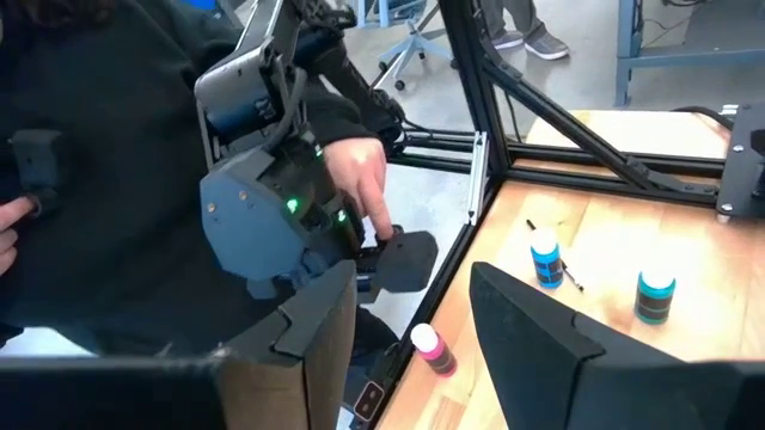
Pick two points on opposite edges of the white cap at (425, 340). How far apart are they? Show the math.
Real size ≈ 3.4 cm
Edges: (415, 326), (433, 350)
Apparent size = sqrt((433 - 415)^2 + (350 - 326)^2) = 30 px
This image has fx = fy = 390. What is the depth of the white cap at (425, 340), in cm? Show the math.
Depth = focal length * real size / apparent size = 390 * 3.4 / 30 = 44.2 cm
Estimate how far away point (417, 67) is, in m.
2.841
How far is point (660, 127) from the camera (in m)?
0.622
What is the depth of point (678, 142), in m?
0.591
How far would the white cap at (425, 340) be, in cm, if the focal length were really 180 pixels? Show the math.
Depth = focal length * real size / apparent size = 180 * 3.4 / 30 = 20.4 cm
